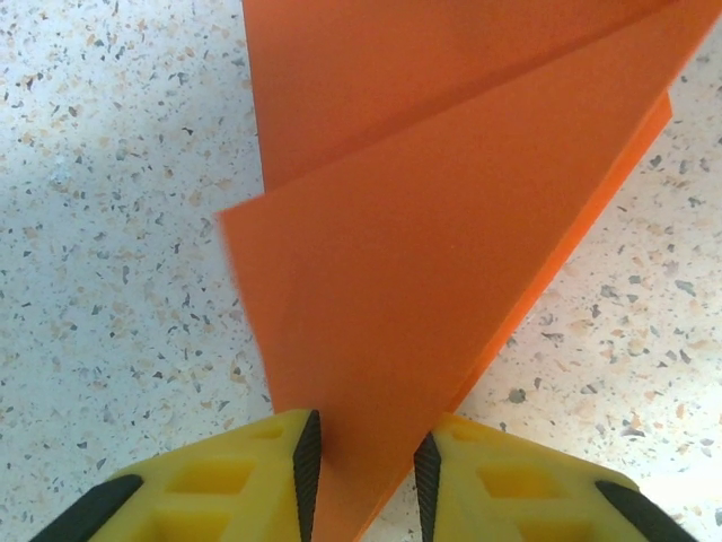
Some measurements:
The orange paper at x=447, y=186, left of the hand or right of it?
right
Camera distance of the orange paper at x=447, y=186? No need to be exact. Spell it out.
one hundred two millimetres
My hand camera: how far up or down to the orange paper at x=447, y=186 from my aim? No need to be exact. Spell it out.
up forty-four millimetres
